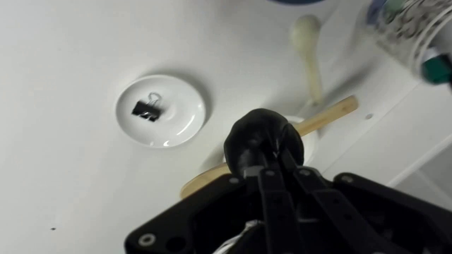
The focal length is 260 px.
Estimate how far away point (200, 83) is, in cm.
36.5
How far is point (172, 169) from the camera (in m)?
0.463
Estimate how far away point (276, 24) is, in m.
0.336
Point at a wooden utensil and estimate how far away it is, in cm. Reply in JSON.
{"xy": [324, 116], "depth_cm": 39.5}
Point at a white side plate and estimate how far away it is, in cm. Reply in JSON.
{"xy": [182, 102], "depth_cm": 37.5}
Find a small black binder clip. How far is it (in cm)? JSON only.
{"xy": [146, 112], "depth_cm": 36.4}
